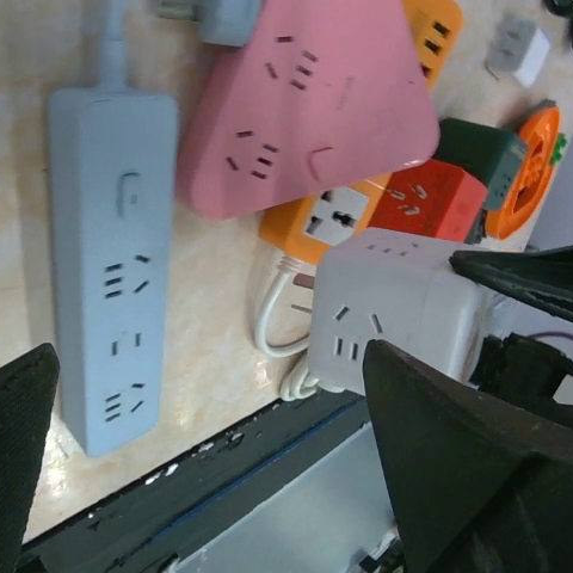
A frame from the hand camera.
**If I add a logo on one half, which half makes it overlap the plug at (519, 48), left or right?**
Right.

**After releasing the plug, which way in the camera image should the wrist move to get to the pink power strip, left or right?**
Left.

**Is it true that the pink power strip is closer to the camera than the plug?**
Yes.

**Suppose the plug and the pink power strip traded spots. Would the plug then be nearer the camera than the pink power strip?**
Yes.

